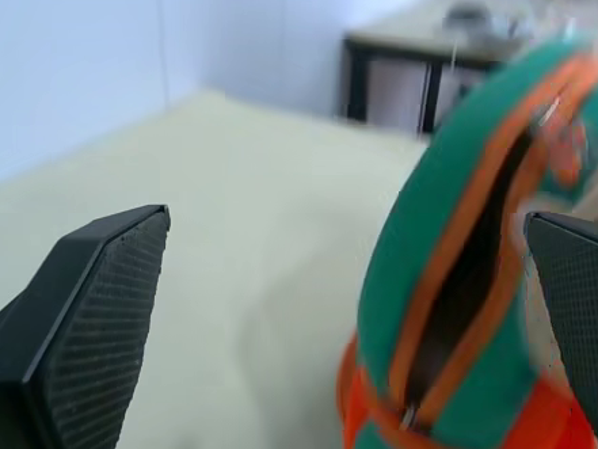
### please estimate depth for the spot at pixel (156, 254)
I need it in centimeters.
9.8 centimeters

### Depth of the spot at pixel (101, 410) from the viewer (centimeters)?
7.3 centimeters

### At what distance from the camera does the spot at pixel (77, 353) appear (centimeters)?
6.7 centimeters

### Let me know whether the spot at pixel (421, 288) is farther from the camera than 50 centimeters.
No

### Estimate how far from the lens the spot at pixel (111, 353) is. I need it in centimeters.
7.7 centimeters

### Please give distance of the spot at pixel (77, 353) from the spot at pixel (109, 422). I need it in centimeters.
1.5 centimeters

